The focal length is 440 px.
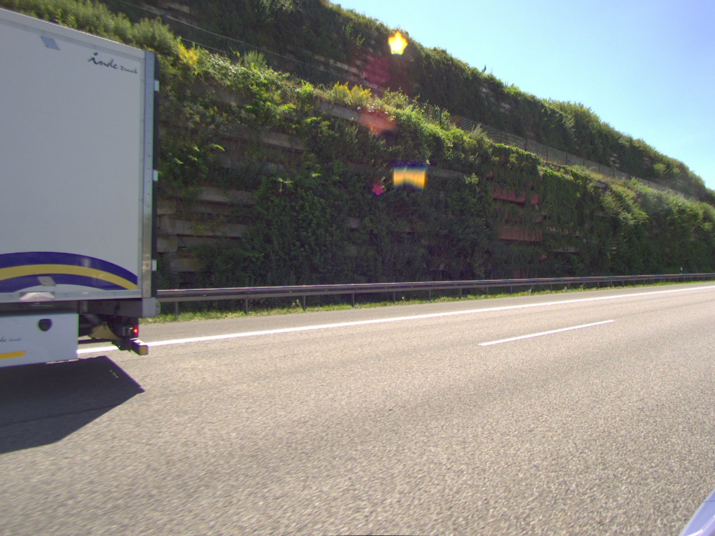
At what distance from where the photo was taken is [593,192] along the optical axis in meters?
34.6

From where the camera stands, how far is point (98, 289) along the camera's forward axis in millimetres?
5245

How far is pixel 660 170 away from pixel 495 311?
5869 cm

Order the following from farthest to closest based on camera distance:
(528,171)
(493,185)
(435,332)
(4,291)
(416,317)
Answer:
1. (528,171)
2. (493,185)
3. (416,317)
4. (435,332)
5. (4,291)

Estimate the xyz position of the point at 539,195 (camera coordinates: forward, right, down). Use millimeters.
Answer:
(29951, 12595, -4816)

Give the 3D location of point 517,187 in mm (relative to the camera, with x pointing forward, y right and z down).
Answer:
(28217, 10415, -5015)

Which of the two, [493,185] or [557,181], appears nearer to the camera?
[493,185]

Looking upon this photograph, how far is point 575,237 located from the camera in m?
31.8

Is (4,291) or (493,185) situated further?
(493,185)

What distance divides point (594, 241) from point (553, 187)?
5.95 metres

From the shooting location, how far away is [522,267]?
27329 millimetres

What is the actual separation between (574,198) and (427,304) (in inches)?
913

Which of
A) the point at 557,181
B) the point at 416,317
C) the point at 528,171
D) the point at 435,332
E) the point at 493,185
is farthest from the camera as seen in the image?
the point at 557,181

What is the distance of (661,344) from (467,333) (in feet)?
11.5

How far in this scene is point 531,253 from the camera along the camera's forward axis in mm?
27993

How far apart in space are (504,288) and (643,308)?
10.3 meters

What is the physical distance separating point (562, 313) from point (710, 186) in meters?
85.5

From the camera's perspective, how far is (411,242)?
21.6 meters

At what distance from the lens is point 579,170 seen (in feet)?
111

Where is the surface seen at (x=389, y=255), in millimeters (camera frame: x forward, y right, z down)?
(20364, 1525, -564)

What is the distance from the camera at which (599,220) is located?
3475 cm

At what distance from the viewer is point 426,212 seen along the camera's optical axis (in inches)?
881

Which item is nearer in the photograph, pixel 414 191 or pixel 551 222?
pixel 414 191
